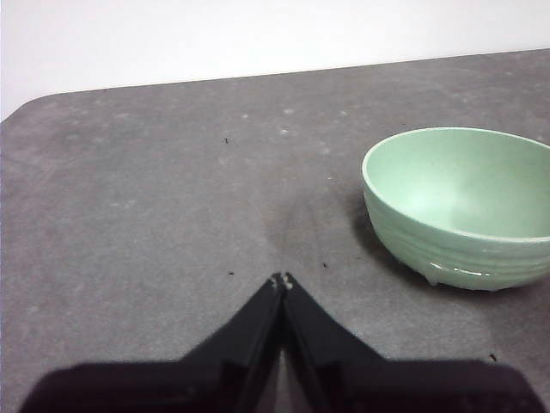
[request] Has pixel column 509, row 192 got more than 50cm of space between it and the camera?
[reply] no
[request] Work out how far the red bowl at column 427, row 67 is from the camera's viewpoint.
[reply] I can't tell, because I don't see any red bowl.
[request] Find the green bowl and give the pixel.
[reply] column 459, row 206
